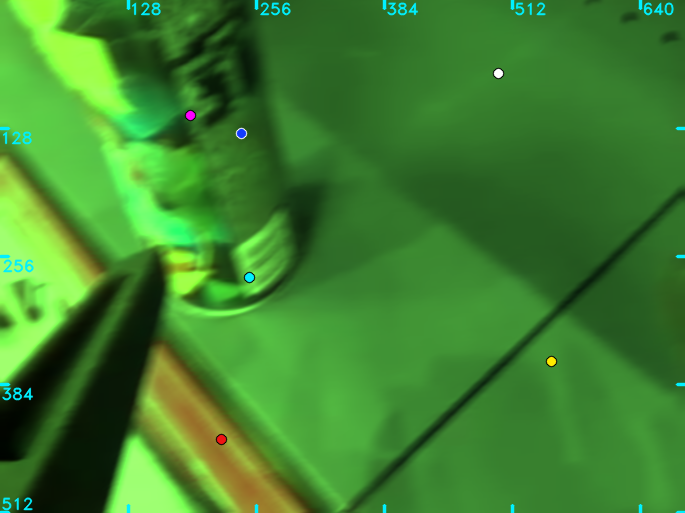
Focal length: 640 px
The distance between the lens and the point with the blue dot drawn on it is 20.7 cm.
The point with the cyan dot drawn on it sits 25.9 cm from the camera.
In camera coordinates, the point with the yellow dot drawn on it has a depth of 25.1 cm.
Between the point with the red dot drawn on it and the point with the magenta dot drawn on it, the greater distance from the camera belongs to the point with the red dot drawn on it.
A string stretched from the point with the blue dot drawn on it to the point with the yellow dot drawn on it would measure 14.9 cm.
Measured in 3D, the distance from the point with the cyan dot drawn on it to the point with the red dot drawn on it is 6.7 cm.
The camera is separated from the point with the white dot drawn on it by 35.7 cm.
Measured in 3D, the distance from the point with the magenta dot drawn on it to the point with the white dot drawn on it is 22.3 cm.
